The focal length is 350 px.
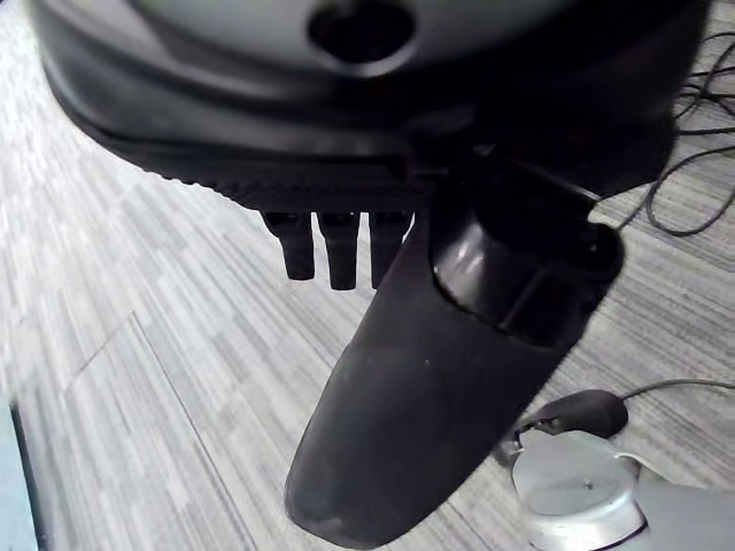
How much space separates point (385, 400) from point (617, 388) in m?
0.61

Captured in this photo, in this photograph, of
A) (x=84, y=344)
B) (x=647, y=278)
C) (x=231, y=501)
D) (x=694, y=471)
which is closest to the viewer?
(x=694, y=471)

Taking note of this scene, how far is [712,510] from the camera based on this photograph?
0.881ft

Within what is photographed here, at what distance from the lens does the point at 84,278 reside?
127.7 cm

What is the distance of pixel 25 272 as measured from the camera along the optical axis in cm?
147.5

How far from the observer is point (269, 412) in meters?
0.80

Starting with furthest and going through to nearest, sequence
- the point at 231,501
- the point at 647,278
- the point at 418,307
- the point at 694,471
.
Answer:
the point at 231,501 → the point at 647,278 → the point at 694,471 → the point at 418,307

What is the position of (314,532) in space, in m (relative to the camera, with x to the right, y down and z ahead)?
(-0.021, 0.073, 0.104)

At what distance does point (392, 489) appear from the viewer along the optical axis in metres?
0.08

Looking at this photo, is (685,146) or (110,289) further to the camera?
(110,289)

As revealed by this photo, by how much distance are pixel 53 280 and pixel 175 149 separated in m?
1.82

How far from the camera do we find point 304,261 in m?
0.15

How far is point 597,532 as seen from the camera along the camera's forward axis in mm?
269

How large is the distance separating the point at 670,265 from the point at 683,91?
1.204ft

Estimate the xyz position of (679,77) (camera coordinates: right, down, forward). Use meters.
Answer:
(0.046, -0.033, 0.054)

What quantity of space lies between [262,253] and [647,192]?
89.4 cm

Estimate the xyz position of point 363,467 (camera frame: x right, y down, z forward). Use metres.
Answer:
(-0.005, 0.038, 0.075)

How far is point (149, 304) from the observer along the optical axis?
1091 mm

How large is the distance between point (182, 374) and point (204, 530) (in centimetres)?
38.2

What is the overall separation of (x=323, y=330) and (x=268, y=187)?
763 mm

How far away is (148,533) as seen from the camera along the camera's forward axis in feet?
2.65

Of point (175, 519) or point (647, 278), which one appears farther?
point (175, 519)

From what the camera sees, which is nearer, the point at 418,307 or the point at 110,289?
the point at 418,307
